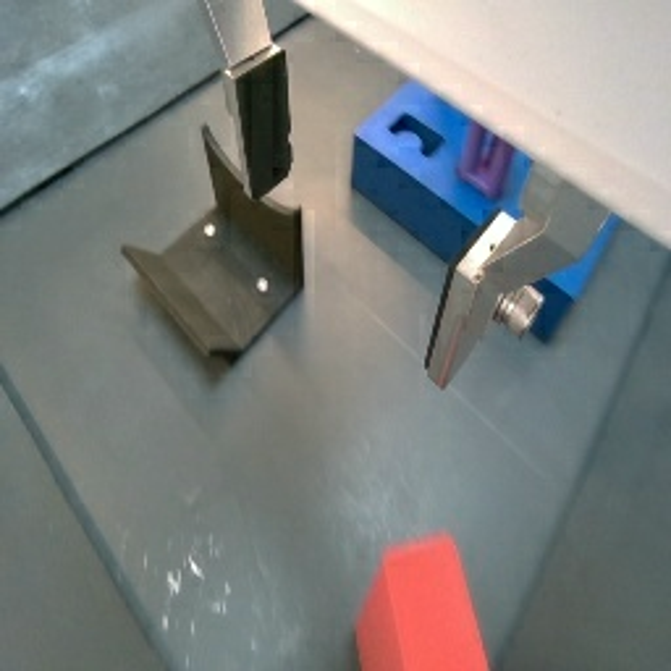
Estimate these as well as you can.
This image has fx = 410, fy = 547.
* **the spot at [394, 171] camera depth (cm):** 38.9
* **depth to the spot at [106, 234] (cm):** 40.7
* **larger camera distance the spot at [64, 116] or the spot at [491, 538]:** spot at [64, 116]
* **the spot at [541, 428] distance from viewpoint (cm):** 32.4
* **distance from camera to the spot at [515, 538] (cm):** 28.9
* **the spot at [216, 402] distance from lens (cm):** 33.1
